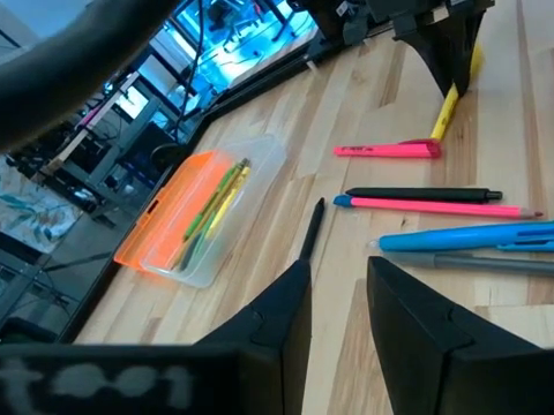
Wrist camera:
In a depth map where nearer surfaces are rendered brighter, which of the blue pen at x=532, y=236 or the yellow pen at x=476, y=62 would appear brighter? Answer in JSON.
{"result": "the blue pen"}
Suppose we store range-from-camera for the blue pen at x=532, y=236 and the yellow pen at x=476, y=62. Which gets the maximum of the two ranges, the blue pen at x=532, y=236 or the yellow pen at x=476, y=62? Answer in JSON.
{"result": "the yellow pen"}
